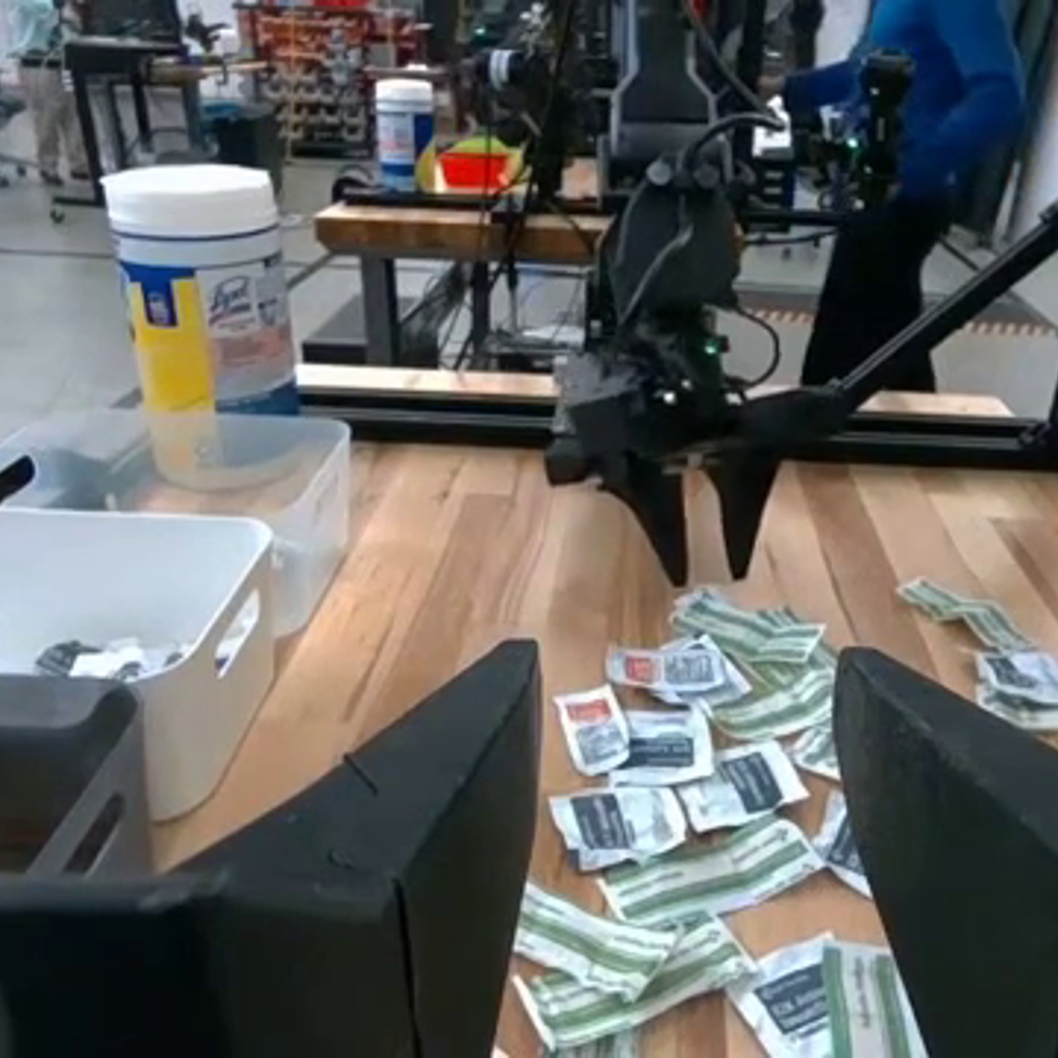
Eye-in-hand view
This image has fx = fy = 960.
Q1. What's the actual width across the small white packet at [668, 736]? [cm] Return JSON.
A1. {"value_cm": 3.9}

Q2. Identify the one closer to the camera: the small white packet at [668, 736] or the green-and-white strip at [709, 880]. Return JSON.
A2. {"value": "green-and-white strip"}

